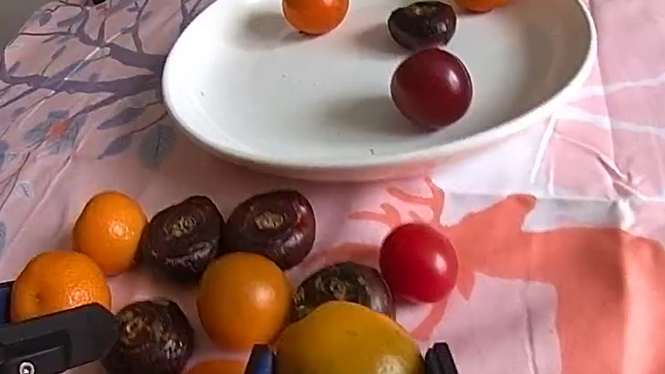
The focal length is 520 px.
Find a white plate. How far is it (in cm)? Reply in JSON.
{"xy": [275, 99], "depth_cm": 29.2}
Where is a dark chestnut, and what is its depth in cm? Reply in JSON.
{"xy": [182, 239], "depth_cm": 22.0}
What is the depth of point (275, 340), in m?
0.189
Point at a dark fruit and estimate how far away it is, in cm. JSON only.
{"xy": [275, 224], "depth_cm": 21.7}
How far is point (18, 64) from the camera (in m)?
0.458
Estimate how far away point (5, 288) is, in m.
0.156
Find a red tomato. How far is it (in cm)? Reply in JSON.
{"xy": [419, 266], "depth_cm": 18.7}
